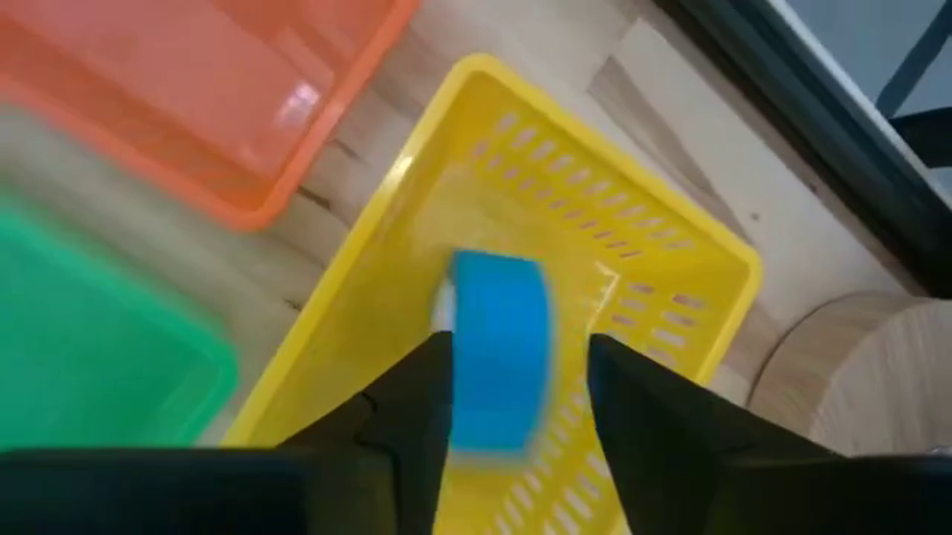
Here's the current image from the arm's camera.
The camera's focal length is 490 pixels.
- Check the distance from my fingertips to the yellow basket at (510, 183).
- About 84 mm
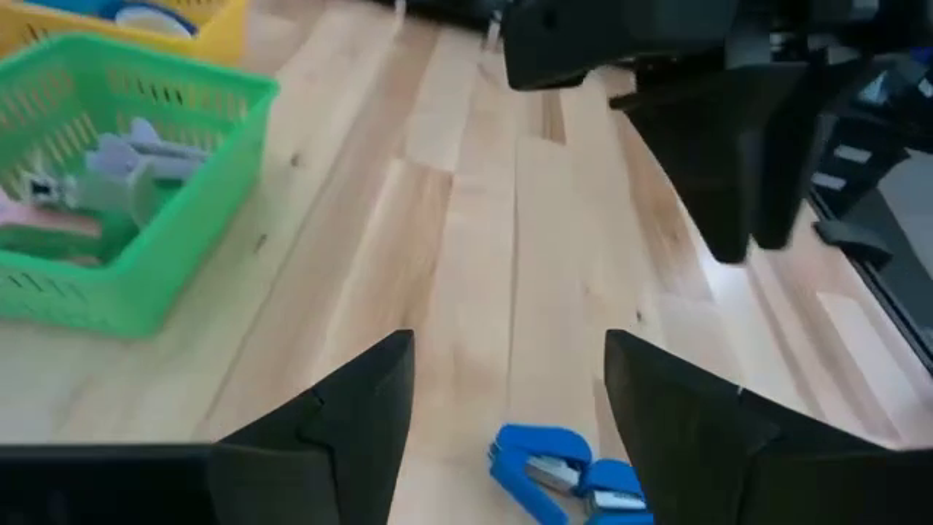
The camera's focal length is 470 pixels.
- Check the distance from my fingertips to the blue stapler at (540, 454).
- About 95 mm
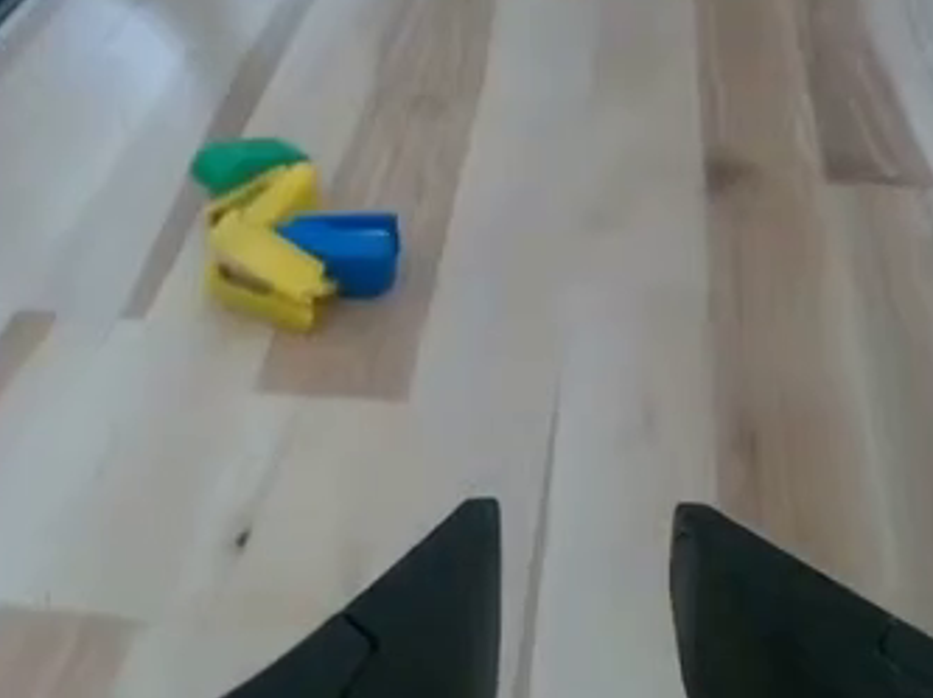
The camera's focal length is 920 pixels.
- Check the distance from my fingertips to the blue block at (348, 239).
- About 196 mm
